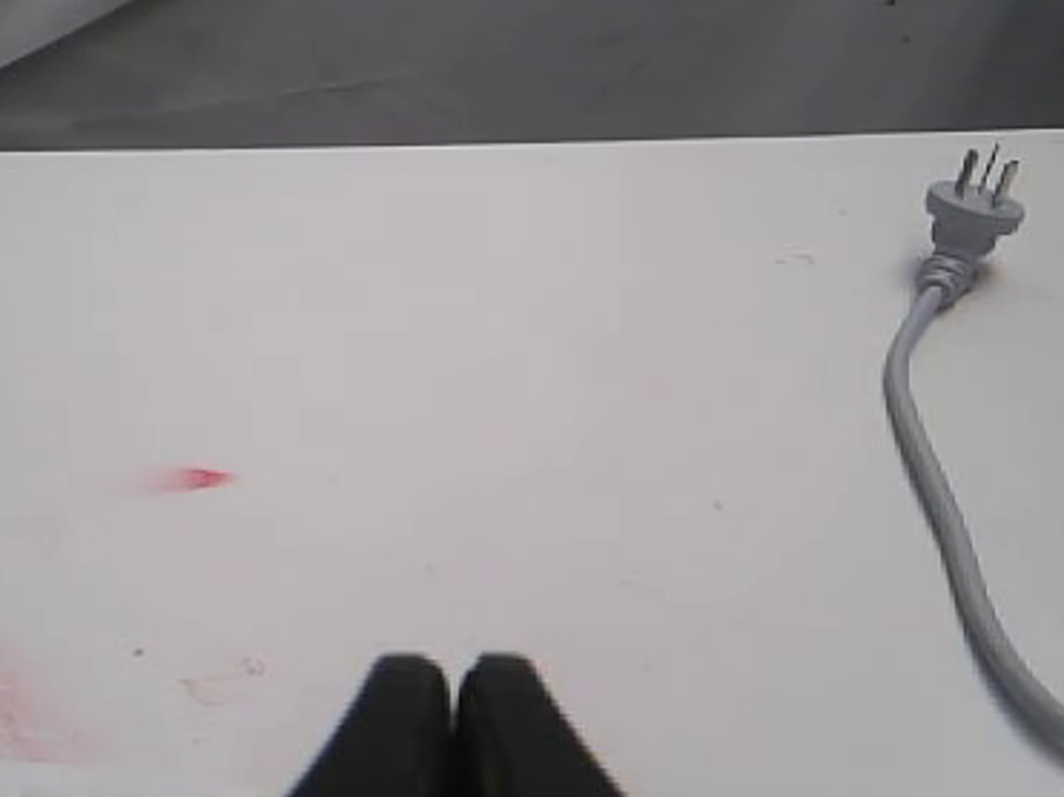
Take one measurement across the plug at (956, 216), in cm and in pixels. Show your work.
Real span ≈ 3.0 cm
Opposite edges: (928, 194), (993, 245)
Apparent span = √((993 − 928)² + (245 − 194)²) = 83 px
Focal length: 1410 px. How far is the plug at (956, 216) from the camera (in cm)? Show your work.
Distance from the camera = focal length × real span ÷ apparent span = 1410 × 3.0 ÷ 83 = 51.0 cm
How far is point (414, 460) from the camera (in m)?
0.466
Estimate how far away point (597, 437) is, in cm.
46.6
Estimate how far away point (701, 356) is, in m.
0.503
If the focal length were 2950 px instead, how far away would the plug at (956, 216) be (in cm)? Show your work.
Distance from the camera = focal length × real span ÷ apparent span = 2950 × 3.0 ÷ 83 = 106.6 cm
